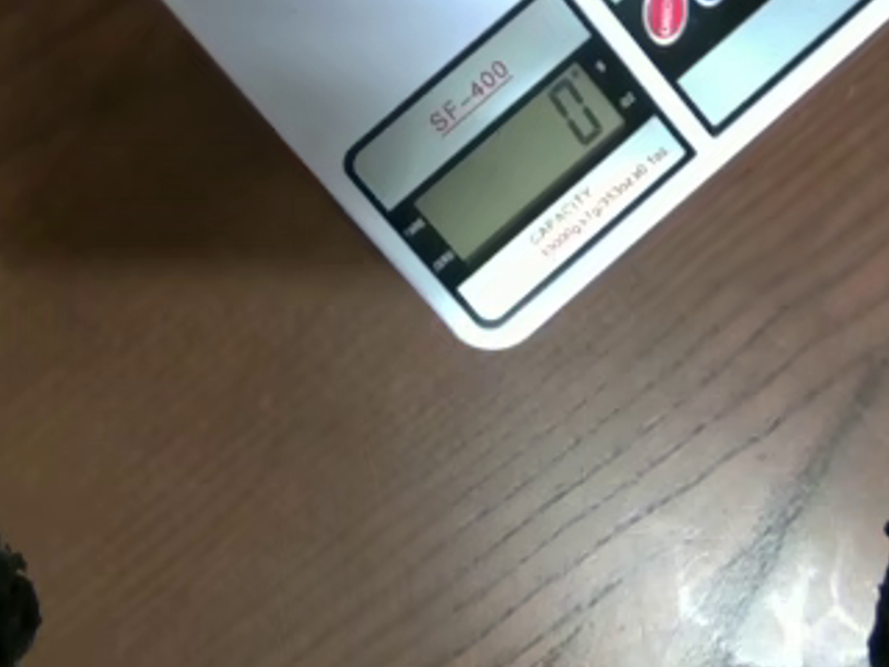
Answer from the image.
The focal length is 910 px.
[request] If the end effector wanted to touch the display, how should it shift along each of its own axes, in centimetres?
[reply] Right: 2.3 centimeters; up: 0.7 centimeters; forward: 13.9 centimeters
